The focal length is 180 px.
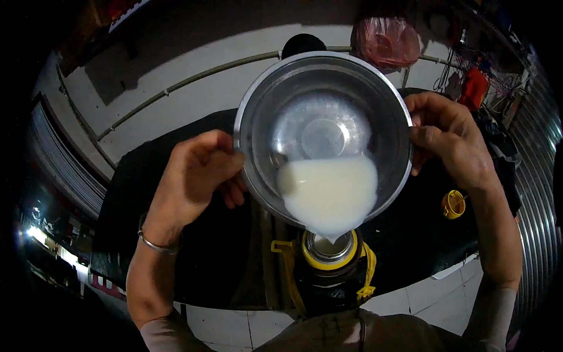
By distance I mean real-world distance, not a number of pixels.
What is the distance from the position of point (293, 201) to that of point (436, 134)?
0.537ft

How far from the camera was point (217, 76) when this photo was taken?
62.6 cm

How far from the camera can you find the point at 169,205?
0.126 meters

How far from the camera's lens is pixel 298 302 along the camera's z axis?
0.929ft

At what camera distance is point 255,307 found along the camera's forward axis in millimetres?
308

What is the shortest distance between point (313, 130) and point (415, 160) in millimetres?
127

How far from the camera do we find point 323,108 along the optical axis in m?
0.210

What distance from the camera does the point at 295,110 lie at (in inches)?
8.37

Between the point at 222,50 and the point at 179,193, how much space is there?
2.367 feet

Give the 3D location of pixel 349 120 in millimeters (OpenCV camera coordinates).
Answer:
(71, -82, 212)

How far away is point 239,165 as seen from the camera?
0.535ft

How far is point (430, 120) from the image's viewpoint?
0.139 metres

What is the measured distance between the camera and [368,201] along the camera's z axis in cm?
18.7

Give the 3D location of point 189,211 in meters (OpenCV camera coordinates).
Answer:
(-0.088, 0.023, 0.134)

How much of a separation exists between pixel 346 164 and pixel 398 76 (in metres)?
0.870

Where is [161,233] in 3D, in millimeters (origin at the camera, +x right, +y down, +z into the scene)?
(-126, 46, 135)
